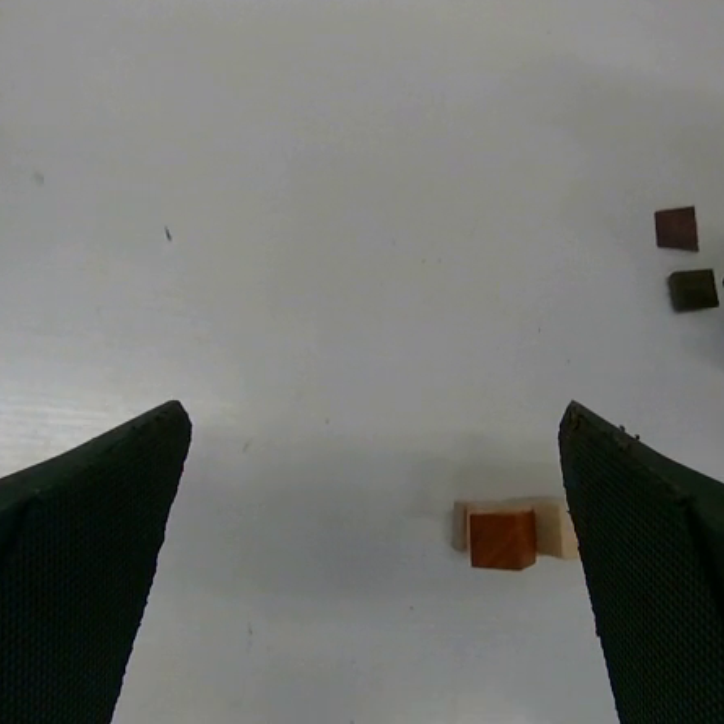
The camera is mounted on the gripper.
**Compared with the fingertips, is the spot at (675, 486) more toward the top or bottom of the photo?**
Bottom

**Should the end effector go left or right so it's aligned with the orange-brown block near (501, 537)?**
Right

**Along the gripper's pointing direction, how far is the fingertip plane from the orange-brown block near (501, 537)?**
5.8 cm

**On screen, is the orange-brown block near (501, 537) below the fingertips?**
Yes

